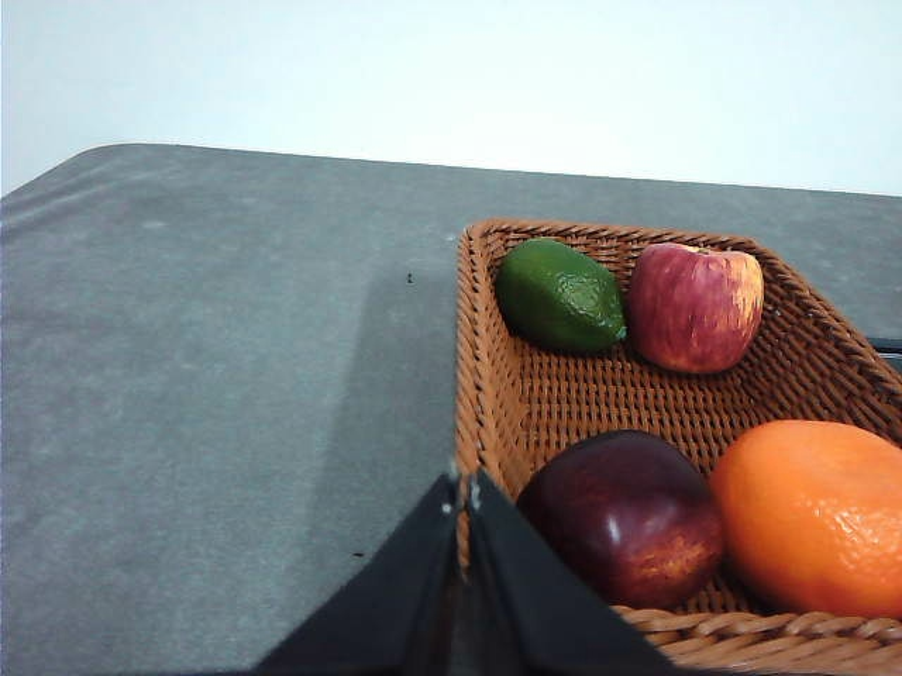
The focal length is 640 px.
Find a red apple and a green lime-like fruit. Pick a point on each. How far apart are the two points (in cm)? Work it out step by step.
Red apple: at (696, 299), depth ≈ 32.9 cm
Green lime-like fruit: at (558, 296), depth ≈ 34.9 cm
Offset across the image ≈ 6.8 cm
Depth offset = 34.9 - 32.9 = 2.0 cm
Straight-line distance = √(offset across the image² + depth offset²) = √(6.8² + 2.0²) = 7.1 cm
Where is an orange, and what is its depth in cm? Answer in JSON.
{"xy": [806, 489], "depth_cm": 21.2}
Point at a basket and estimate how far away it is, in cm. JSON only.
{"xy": [530, 400], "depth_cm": 33.5}
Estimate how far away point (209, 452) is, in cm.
30.0
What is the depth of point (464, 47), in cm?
64.5
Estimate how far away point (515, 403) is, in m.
0.319
